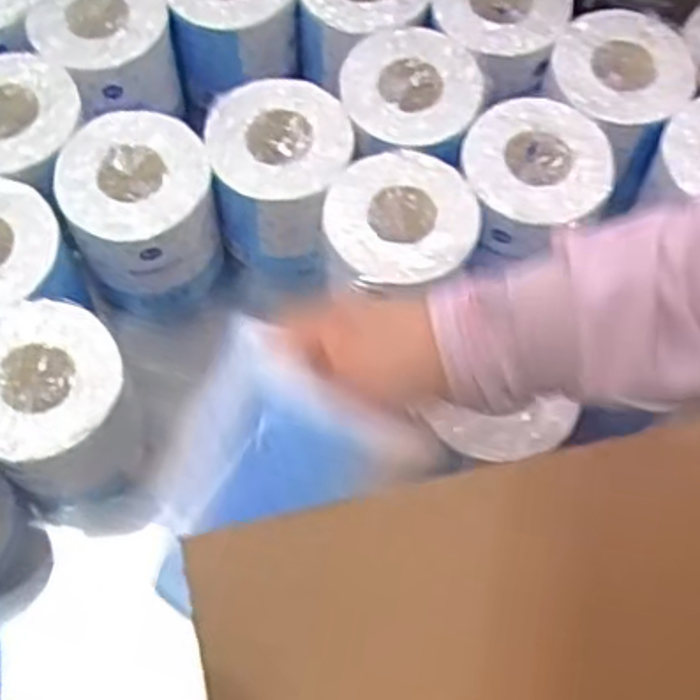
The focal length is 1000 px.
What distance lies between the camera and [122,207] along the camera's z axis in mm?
627

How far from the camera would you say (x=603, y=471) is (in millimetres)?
294

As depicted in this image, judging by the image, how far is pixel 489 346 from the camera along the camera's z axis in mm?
429

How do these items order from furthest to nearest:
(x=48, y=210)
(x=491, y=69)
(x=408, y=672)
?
(x=491, y=69) > (x=48, y=210) > (x=408, y=672)

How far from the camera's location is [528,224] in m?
0.643

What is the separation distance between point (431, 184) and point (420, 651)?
400mm

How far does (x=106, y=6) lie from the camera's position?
0.695 metres

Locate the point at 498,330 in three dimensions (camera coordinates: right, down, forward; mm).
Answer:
(63, -8, 426)

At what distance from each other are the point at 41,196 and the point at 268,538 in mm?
404

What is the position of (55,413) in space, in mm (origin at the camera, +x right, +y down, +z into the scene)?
(-167, 36, 569)

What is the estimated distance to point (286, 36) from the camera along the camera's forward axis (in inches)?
29.24

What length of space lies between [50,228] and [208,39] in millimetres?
189

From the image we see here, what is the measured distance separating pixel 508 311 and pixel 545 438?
0.166m

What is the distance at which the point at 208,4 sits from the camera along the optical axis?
70.0 cm

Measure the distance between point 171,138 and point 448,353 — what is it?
299 millimetres

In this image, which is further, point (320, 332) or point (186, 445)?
point (186, 445)

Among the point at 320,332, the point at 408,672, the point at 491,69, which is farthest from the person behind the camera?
the point at 491,69

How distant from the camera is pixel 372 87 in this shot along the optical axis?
670 millimetres

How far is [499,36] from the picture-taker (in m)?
0.695

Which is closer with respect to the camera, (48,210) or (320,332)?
(320,332)

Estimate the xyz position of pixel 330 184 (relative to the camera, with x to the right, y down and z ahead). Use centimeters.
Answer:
(-1.3, -10.7, 64.4)

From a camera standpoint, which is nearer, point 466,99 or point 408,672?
point 408,672

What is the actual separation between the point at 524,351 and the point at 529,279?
0.032 metres
